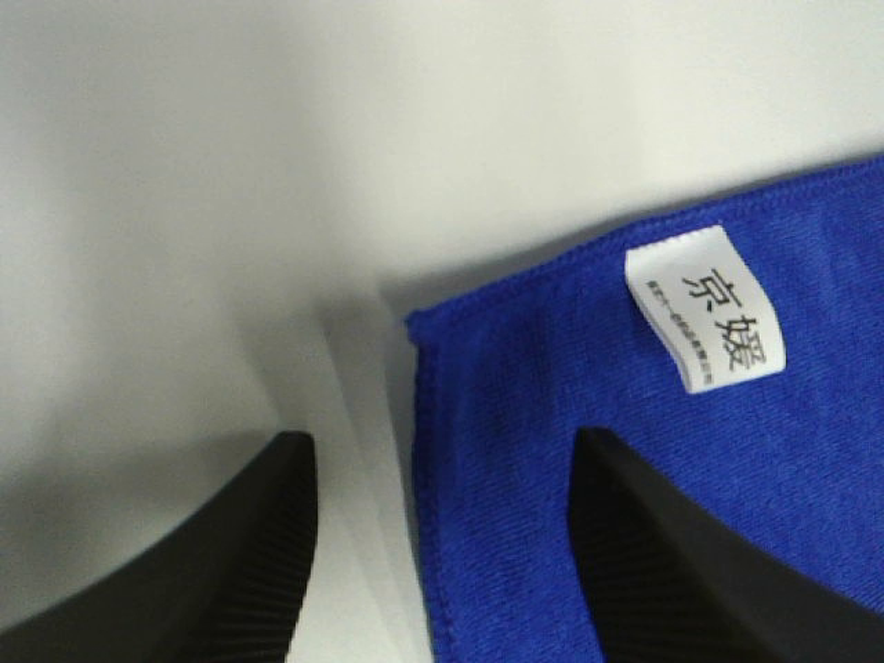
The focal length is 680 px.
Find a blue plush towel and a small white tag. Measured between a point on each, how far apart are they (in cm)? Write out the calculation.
Blue plush towel: pixel (544, 352), depth ≈ 14.0 cm
Small white tag: pixel (692, 283), depth ≈ 14.5 cm
Difference in the image plane ≈ 3.5 cm
Depth difference = 14.5 − 14.0 = 0.5 cm
Total distance = √(difference in the image plane² + depth difference²) = √(3.5² + 0.5²) = 3.5 cm
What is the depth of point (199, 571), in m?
0.075
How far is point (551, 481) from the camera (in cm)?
14.4
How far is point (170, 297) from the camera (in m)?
0.114
